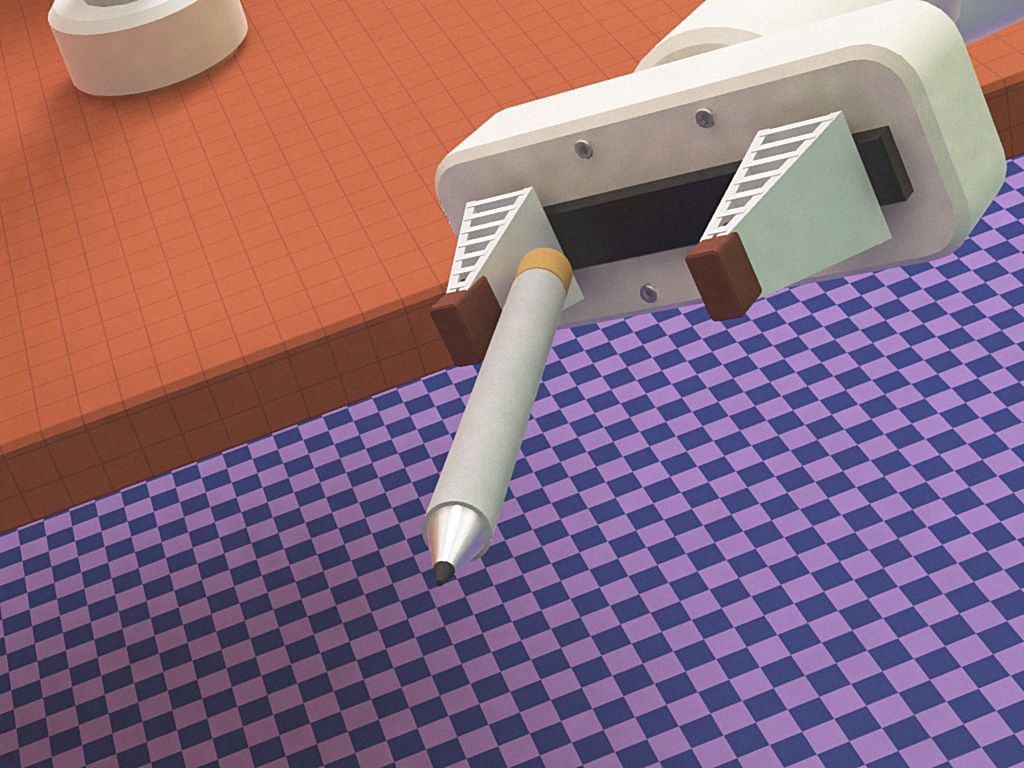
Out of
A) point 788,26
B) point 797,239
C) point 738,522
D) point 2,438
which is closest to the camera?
point 797,239

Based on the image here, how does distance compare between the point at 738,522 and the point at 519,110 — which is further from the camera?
the point at 738,522

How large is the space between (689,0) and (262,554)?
128.7 centimetres

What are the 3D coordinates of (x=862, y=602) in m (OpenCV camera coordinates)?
(0.303, 0.189, 1.690)

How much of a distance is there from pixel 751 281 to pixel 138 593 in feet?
5.283

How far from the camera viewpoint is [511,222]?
1.498 feet

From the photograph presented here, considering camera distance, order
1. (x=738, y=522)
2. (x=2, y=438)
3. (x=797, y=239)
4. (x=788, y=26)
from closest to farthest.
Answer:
(x=797, y=239) < (x=788, y=26) < (x=2, y=438) < (x=738, y=522)

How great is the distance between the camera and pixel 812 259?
411 mm

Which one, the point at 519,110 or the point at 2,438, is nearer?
the point at 519,110

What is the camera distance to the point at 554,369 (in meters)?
2.091

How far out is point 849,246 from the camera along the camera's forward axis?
1.366 feet

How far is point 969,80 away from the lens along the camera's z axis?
0.427 metres

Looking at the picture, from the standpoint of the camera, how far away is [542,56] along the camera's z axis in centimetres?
72.5

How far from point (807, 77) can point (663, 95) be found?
0.038 meters

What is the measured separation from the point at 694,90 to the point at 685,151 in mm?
15

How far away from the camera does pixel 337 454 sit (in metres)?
2.055

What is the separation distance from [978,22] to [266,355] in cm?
23.2

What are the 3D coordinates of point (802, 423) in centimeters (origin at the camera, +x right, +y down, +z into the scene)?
(28.4, 3.9, 191.5)

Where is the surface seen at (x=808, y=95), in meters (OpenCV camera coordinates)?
(0.064, -0.062, 0.422)

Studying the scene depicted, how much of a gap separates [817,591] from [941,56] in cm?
133.2

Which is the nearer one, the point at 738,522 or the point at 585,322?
the point at 585,322

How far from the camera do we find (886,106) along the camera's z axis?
414mm

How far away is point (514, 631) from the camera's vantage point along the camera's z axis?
1764mm
